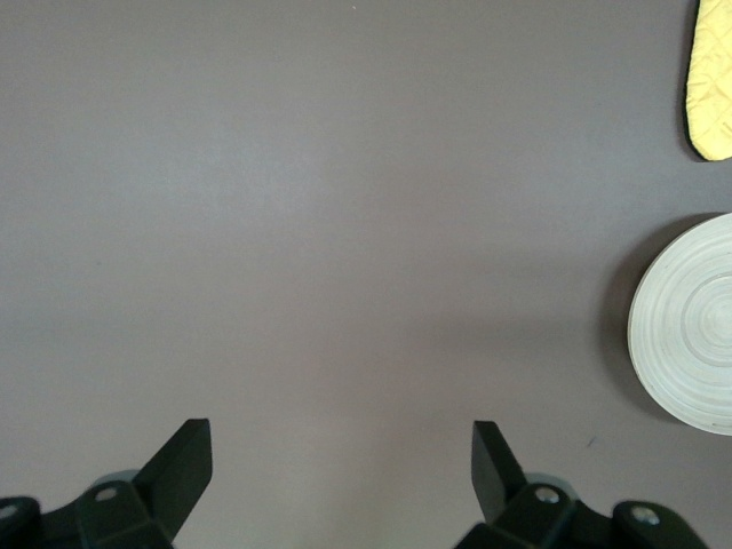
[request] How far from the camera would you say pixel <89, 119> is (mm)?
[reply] about 595 mm
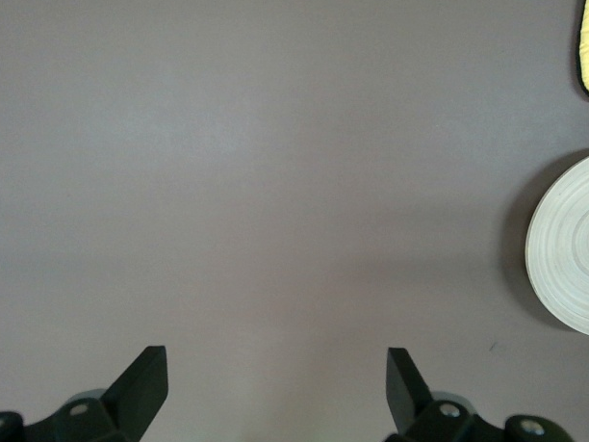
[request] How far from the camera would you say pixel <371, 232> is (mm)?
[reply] about 602 mm
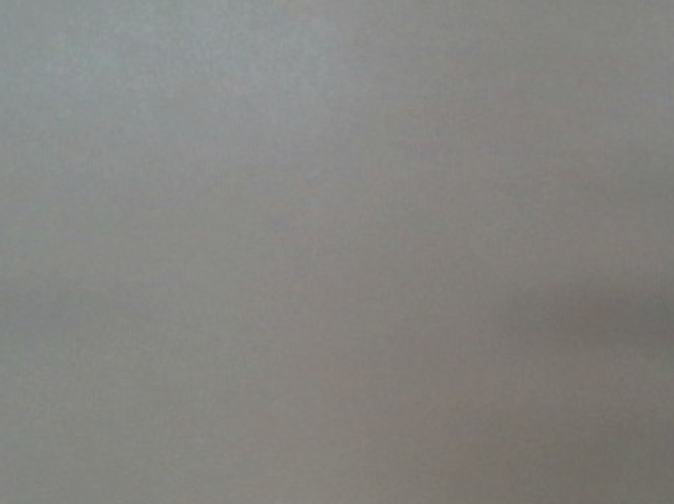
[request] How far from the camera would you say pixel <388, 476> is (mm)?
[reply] about 609 mm
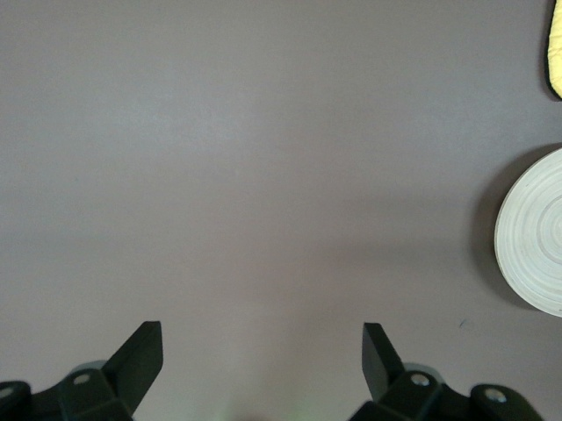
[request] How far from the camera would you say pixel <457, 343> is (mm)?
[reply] about 637 mm
